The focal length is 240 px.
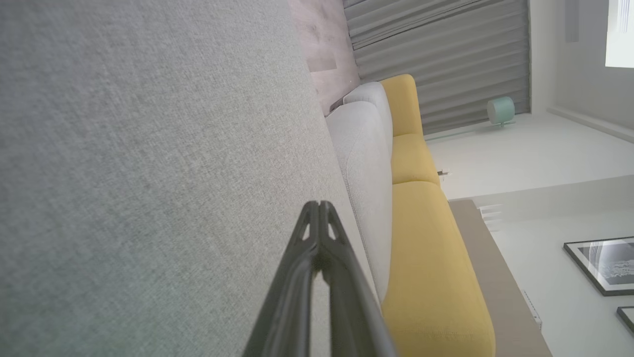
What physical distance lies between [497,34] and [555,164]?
1.862 metres

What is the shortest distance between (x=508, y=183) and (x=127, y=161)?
234.4cm

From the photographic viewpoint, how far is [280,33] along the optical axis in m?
0.300

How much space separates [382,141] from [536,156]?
1744mm

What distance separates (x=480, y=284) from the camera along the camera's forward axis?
3.892 feet

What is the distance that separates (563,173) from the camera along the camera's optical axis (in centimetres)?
173.0

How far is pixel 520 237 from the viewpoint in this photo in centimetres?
169.5

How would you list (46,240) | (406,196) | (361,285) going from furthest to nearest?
(406,196)
(46,240)
(361,285)

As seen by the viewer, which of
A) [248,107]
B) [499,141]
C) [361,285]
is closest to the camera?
[361,285]

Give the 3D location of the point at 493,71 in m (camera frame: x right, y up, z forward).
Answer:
(2.180, 1.474, 2.917)

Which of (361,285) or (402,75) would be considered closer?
(361,285)

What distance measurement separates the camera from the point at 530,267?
57.53 inches

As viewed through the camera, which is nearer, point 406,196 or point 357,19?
point 406,196

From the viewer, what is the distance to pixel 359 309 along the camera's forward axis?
0.195 feet

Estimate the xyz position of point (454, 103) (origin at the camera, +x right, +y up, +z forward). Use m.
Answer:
(1.842, 1.163, 3.210)

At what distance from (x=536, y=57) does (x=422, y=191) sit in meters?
2.723

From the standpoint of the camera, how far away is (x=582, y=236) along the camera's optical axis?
1524 mm

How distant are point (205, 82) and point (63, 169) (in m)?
0.102

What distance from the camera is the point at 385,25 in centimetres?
302.4

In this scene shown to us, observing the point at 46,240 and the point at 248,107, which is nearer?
the point at 46,240

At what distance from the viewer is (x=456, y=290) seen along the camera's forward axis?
0.849m

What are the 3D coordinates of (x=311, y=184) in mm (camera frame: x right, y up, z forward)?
(-7, 7, 295)

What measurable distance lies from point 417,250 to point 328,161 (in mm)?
877
